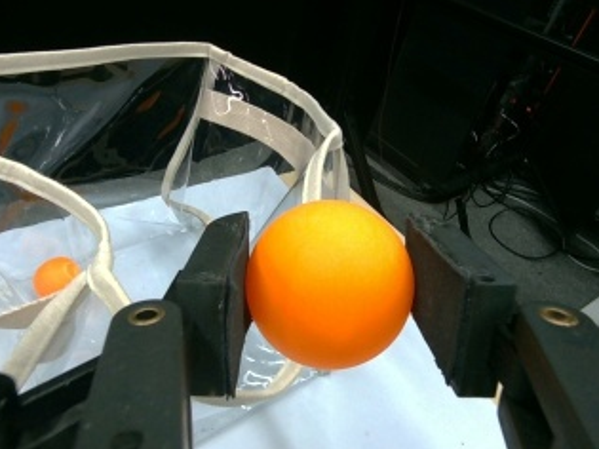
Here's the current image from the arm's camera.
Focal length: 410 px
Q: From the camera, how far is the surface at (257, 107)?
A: 33.9 centimetres
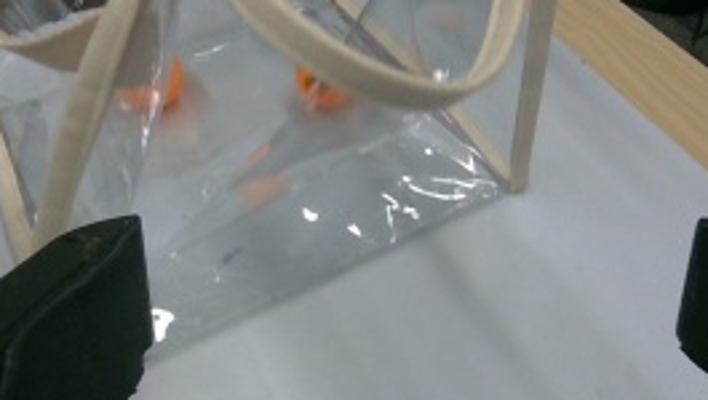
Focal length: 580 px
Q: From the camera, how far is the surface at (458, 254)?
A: 29.7 centimetres
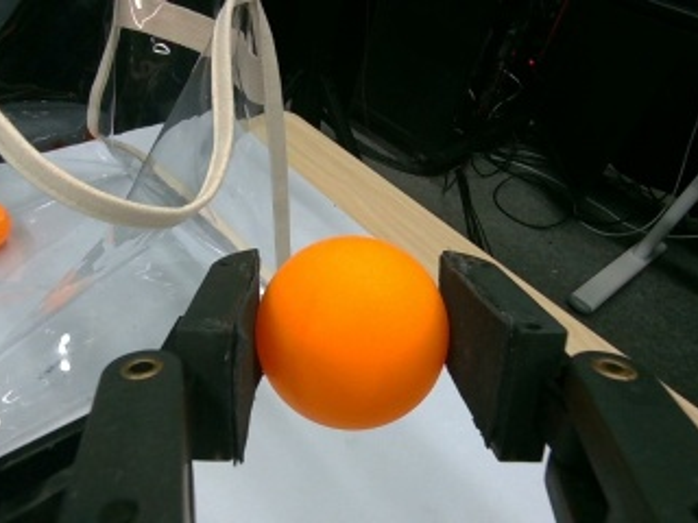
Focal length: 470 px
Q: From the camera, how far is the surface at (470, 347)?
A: 8.7 centimetres
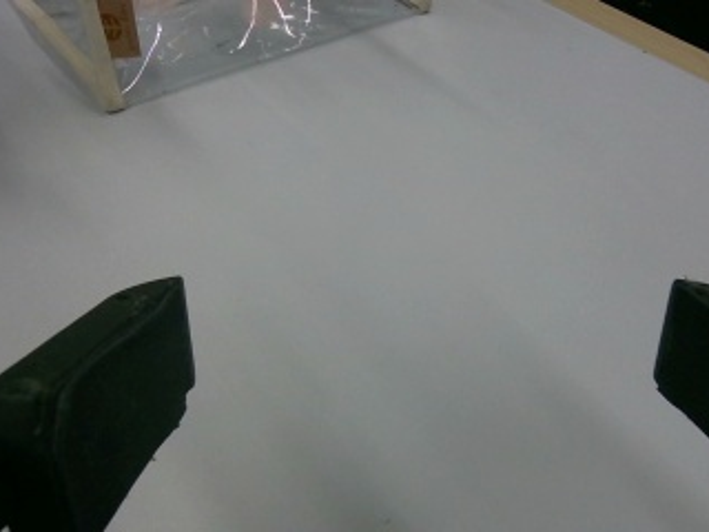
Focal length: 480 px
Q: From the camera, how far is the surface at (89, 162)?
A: 25.4 centimetres
